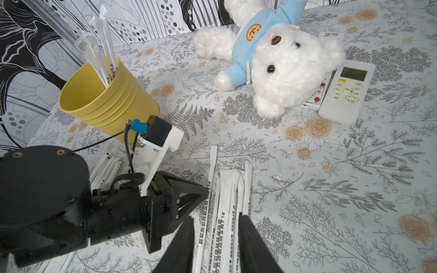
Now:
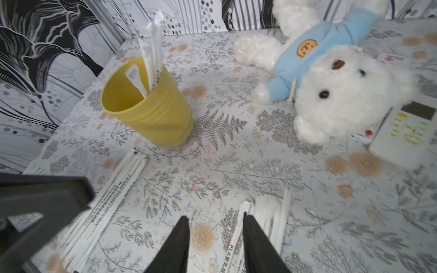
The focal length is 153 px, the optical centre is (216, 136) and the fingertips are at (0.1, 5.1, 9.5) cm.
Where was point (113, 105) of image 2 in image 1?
[71, 105]
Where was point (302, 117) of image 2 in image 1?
[259, 94]
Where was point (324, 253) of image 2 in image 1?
[291, 211]
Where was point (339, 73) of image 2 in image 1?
[278, 47]
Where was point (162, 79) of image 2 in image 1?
[119, 74]
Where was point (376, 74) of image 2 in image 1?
[308, 44]
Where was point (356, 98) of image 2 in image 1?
[296, 67]
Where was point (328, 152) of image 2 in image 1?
[287, 123]
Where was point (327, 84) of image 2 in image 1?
[271, 59]
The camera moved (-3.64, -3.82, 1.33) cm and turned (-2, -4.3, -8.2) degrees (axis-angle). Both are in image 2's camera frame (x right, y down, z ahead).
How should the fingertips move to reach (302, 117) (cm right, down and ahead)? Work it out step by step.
Match in image 1: (259, 94)
Lens distortion: small
With the camera's turn undone = (259, 94) rotated by (2, 4.3, 8.2) degrees = (278, 95)
Shift in x = 278 - 302 = -24 px
Pixels from centre = 278 - 216 = 62 px
Depth = (focal length * move right - pixels from centre * move ahead) / shift = (153 * (-3.64) - 62 * 1.33) / (-24) = (-556.92 - 82.46) / (-24) = -639.38 / (-24) = 26.6 cm
Right of the camera ~ 15.0 cm
Down from the camera ~ -3.1 cm
Offset = (right, down, depth) - fingertips = (15.0, -3.1, 26.6) - (0.1, 5.1, 9.5) = (14.9, -8.2, 17.1) cm
Between the fingers? no
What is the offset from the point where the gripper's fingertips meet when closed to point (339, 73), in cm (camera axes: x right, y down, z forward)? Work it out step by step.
Match in image 1: (278, 47)
Lens distortion: small
With the camera's turn undone = (278, 47) rotated by (2, 4.3, 8.2) degrees = (307, 47)
Shift in x = 307 - 339 = -32 px
Pixels from centre = 307 - 216 = 91 px
Depth = (focal length * move right - pixels from centre * move ahead) / shift = (153 * (-3.64) - 91 * 1.33) / (-32) = (-556.92 - 121.03) / (-32) = -677.95 / (-32) = 21.2 cm
Right of the camera ~ 17.1 cm
Down from the camera ~ -8.2 cm
Offset = (right, down, depth) - fingertips = (17.1, -8.2, 21.2) - (0.1, 5.1, 9.5) = (17.0, -13.3, 11.7) cm
Between the fingers? no
